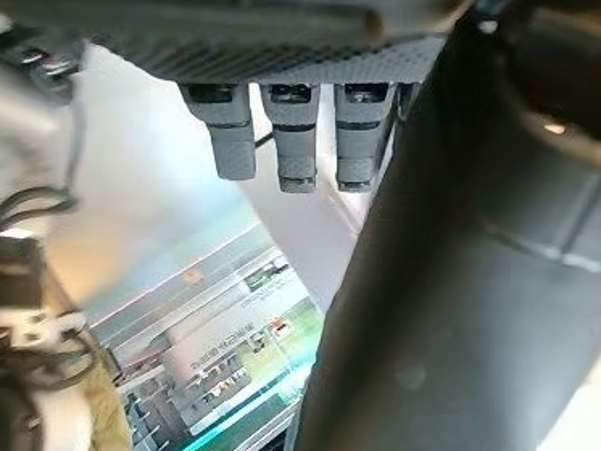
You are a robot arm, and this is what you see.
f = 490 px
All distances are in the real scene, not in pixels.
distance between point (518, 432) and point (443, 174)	1.6 inches
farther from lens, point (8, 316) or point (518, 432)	point (8, 316)
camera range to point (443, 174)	2.1 inches
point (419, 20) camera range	2.2 inches
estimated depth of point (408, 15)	2.2 inches
